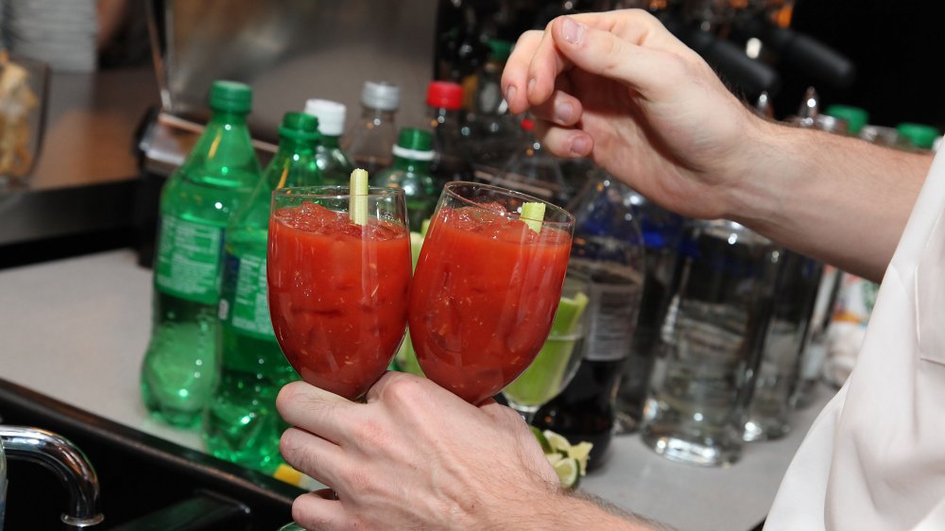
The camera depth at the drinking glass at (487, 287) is 36.1 inches.
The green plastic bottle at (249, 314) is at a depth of 46.0 inches.
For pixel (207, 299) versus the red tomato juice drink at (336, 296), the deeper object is pixel (207, 299).
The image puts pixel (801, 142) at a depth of 48.4 inches.
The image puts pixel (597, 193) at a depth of 53.4 inches.
